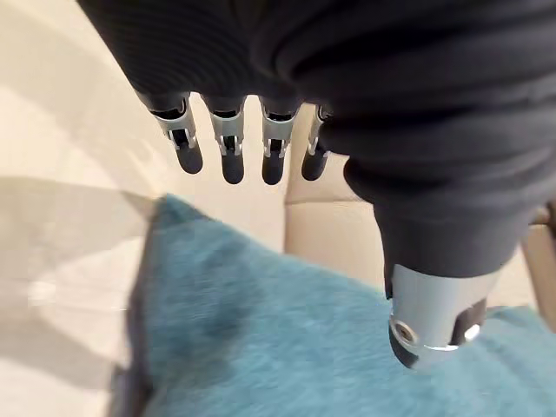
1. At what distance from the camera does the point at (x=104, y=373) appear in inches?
6
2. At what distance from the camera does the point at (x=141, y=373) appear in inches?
7
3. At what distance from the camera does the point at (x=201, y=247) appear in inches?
8
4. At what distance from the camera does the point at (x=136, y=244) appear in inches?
7
